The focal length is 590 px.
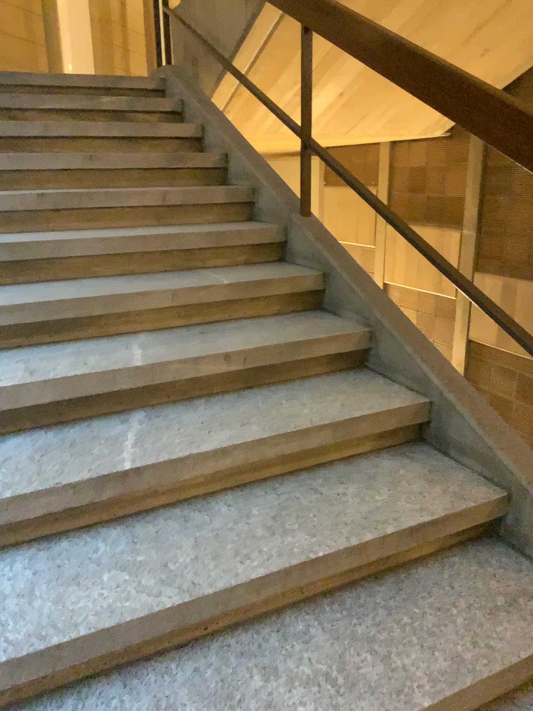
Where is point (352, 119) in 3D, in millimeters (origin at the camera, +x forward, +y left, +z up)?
(4250, -628, 1642)

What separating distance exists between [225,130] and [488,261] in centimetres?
269

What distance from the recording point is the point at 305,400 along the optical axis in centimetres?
184

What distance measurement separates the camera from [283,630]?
1324mm

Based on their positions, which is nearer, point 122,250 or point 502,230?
point 122,250

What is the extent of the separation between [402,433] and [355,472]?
24 centimetres

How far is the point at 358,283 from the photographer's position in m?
2.17

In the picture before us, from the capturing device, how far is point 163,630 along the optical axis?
125cm

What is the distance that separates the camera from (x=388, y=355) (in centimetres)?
201

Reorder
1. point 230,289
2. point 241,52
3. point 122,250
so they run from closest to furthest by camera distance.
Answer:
point 230,289 < point 122,250 < point 241,52

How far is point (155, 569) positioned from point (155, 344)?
0.78 metres

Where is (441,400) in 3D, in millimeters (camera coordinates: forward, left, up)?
(1810, -540, -160)

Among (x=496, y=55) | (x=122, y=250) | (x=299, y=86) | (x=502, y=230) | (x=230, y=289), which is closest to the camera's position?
(x=230, y=289)

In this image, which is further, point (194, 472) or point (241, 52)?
point (241, 52)

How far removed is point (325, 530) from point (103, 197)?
177 centimetres

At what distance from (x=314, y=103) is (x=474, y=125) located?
254cm

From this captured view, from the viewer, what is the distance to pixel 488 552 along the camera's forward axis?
1604mm

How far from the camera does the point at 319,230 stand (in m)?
2.45

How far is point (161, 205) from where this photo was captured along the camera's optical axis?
2623 millimetres

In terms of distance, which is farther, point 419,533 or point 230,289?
point 230,289

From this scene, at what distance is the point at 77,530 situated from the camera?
144 centimetres

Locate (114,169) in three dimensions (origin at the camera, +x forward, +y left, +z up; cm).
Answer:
(275, 71, 83)

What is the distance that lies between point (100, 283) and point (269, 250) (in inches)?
31.0
